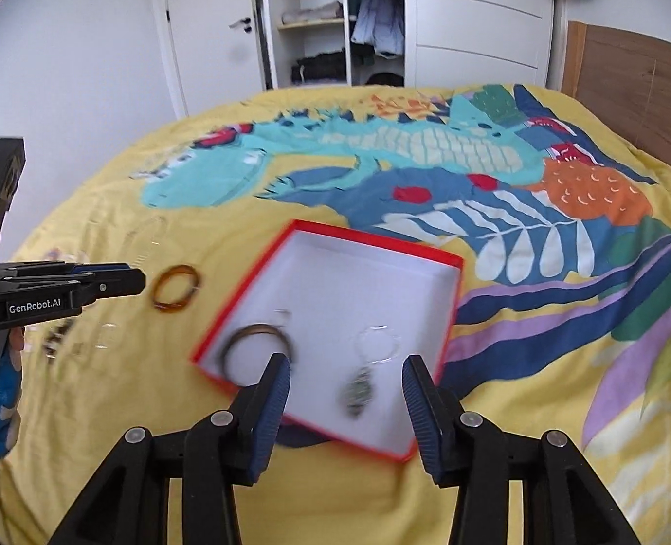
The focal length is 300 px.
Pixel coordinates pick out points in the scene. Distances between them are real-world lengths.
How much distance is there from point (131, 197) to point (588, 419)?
0.86 metres

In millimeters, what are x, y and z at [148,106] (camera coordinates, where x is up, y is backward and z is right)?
(1288, -1715, -1445)

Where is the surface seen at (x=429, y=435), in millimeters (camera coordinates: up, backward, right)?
(-43, -69, 25)

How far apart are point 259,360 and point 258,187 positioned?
331 millimetres

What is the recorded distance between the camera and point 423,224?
36.5 cm

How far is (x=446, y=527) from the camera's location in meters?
0.14

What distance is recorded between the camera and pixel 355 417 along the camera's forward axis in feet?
0.75

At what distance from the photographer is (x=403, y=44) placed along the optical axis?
1.10 metres

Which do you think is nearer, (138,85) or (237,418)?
(237,418)

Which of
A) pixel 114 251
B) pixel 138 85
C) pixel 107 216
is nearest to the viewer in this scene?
pixel 114 251

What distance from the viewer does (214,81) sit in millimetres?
1744

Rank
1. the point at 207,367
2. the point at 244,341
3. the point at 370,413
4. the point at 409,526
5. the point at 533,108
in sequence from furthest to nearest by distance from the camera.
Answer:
1. the point at 533,108
2. the point at 244,341
3. the point at 207,367
4. the point at 370,413
5. the point at 409,526

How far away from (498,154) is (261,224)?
0.50 metres

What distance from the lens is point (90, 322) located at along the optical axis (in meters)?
0.32

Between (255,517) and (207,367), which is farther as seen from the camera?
(207,367)

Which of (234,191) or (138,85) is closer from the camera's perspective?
(234,191)

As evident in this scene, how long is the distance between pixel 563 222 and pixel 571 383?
268mm

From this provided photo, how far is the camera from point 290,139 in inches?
25.79

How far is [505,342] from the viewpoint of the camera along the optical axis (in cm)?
23.7

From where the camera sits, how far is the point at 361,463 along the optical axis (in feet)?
0.65

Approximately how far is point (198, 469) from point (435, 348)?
0.24 metres

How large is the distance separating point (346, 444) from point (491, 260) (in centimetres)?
26.0

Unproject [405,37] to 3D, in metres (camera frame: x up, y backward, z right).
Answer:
(1.114, -1.065, 0.312)
